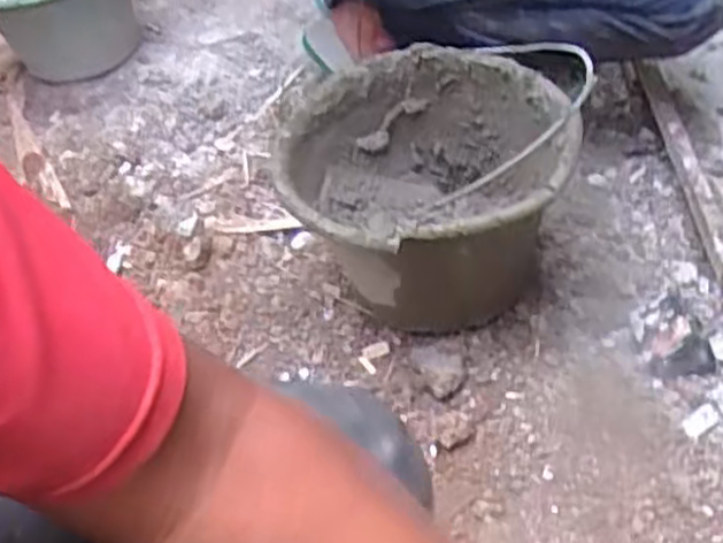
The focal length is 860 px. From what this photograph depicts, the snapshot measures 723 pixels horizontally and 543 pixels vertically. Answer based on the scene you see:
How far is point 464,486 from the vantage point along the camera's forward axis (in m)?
0.834

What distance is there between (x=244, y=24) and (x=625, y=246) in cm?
72.5

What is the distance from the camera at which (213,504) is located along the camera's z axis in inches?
14.34

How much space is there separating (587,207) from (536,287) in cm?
15.3

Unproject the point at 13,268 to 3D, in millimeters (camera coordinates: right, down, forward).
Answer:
(-116, -1, 304)

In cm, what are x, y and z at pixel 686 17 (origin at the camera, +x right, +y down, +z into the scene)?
(37.7, -29.4, 96.8)

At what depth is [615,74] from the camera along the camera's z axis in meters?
1.203

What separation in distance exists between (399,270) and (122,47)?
0.697 m

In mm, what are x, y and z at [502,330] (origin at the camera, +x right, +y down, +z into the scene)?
(159, 66, 951)

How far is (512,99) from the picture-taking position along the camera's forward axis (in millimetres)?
946

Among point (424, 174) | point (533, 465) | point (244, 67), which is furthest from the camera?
point (244, 67)

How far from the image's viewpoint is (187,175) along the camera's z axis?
1209 mm

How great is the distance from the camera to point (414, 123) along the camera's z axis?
101.6cm

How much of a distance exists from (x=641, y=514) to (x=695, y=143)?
0.524 m

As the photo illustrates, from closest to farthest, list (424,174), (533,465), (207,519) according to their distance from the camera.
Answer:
(207,519) < (533,465) < (424,174)

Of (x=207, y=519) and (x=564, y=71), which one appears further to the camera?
(x=564, y=71)

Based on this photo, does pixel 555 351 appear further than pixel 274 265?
No

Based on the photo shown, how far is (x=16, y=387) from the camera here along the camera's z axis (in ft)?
0.988

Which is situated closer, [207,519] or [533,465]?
[207,519]

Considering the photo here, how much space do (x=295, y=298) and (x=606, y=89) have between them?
22.24 inches

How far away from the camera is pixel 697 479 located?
80.7 cm

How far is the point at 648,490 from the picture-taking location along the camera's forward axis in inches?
31.66

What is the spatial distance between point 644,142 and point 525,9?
0.890ft
